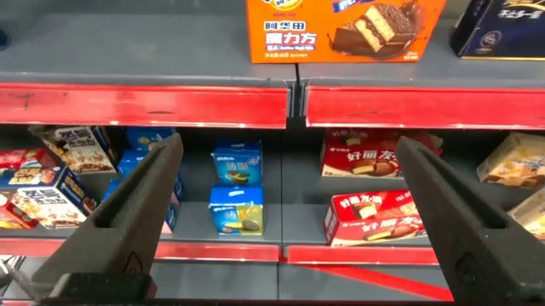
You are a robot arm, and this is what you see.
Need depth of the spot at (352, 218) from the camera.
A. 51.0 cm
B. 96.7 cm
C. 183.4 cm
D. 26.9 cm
A

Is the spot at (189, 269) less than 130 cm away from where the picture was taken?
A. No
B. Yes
B

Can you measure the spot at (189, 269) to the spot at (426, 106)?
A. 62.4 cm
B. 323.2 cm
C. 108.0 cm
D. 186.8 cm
A

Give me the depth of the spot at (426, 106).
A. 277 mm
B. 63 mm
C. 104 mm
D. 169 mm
A

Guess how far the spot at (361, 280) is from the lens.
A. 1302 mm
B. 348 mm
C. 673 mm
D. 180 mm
C

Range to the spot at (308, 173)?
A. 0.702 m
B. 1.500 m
A

